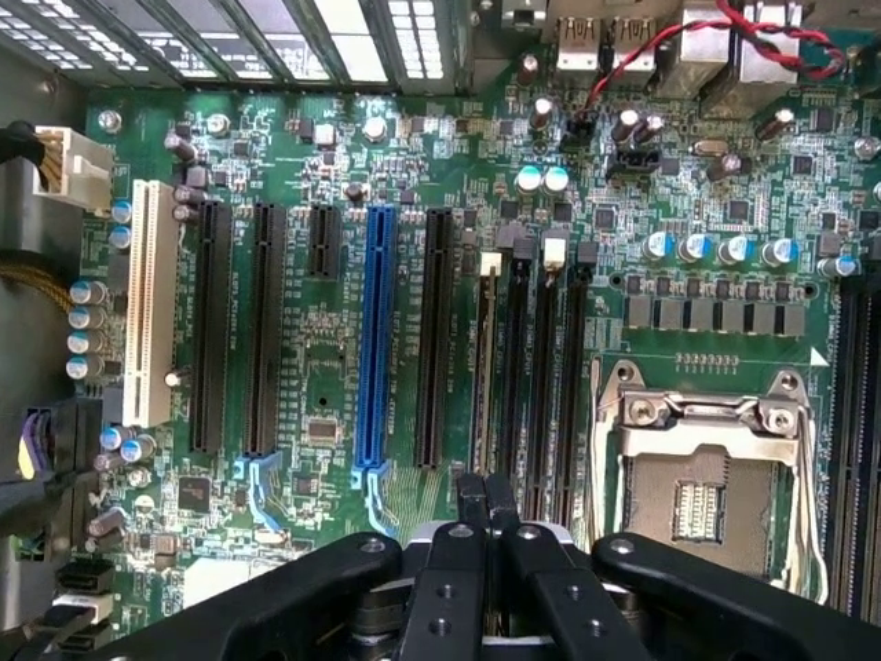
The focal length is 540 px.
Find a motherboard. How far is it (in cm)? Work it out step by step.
Pixel: (359, 302)
Endpoints: (76, 355), (837, 318)
Apparent size = √((837 - 76)² + (355 - 318)²) = 762 px
Actual size ≈ 27.1 cm
Distance from the camera = focal length × actual size / apparent size = 540 × 27.1 / 762 = 19.2 cm
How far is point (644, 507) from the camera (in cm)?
18.7
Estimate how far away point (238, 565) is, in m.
0.20
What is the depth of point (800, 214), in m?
0.18
